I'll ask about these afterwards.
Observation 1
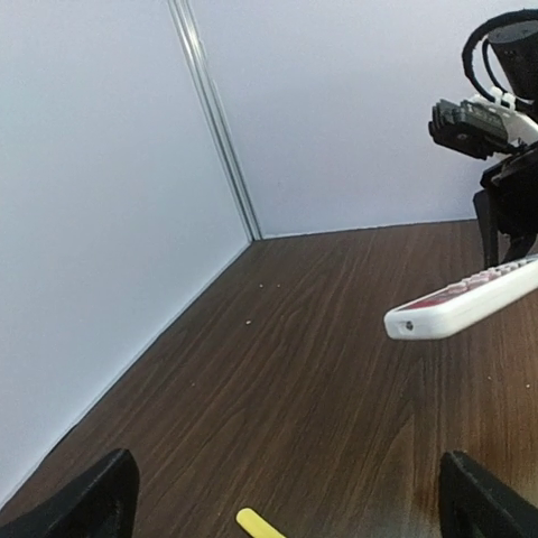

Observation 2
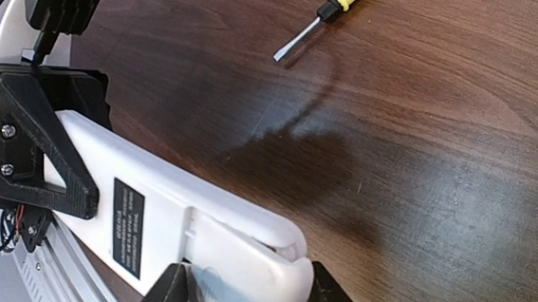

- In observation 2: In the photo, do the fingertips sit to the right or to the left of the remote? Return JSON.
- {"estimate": "right"}
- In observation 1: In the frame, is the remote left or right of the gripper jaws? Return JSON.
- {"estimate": "right"}
